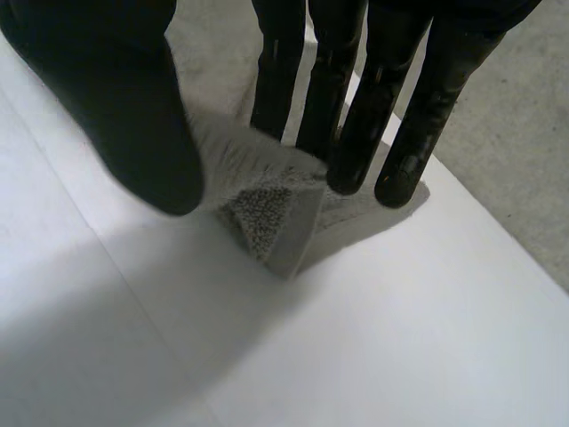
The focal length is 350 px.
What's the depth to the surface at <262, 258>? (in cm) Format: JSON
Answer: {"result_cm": 22.1}
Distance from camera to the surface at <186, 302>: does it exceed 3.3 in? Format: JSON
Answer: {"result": true}
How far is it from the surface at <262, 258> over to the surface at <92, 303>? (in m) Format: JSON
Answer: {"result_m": 0.098}
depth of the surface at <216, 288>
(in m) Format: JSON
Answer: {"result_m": 0.194}
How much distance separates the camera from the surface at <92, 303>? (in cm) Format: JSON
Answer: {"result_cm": 15.7}
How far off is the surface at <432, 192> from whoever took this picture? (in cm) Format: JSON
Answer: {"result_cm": 45.6}
